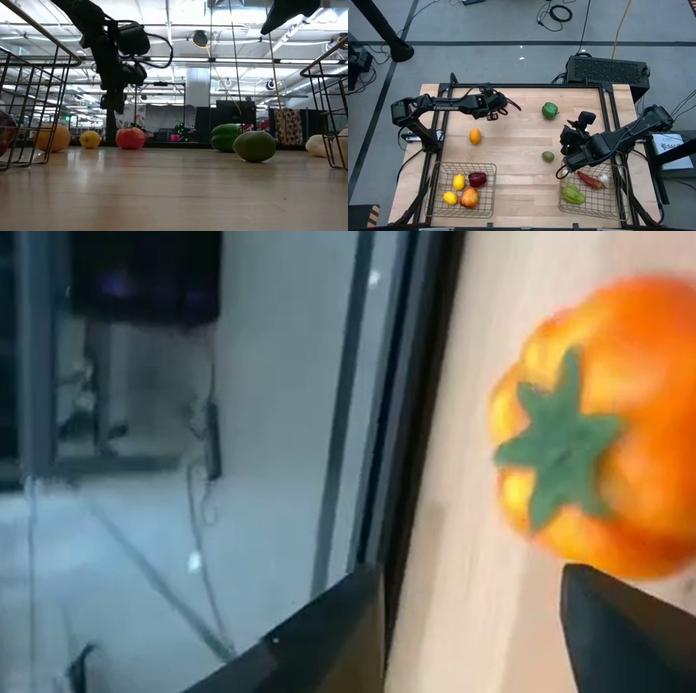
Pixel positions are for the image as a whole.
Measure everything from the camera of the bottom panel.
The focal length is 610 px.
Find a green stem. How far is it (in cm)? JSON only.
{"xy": [561, 445], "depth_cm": 14.9}
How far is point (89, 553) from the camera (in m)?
3.46
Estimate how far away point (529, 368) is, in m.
0.16
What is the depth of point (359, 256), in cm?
157.1
